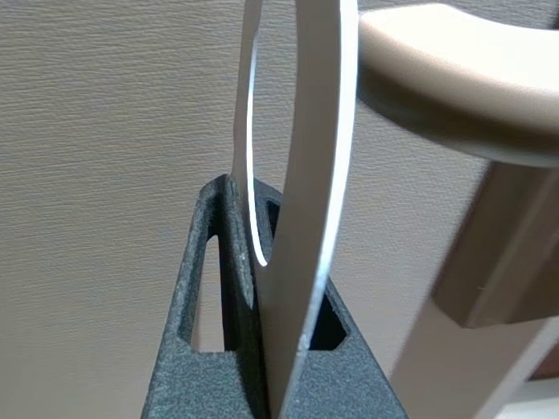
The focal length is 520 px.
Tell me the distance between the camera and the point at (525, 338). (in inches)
around 11.6 inches
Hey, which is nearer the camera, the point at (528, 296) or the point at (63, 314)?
the point at (63, 314)
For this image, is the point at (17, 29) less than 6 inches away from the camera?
yes
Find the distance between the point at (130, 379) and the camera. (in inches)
around 8.3 inches
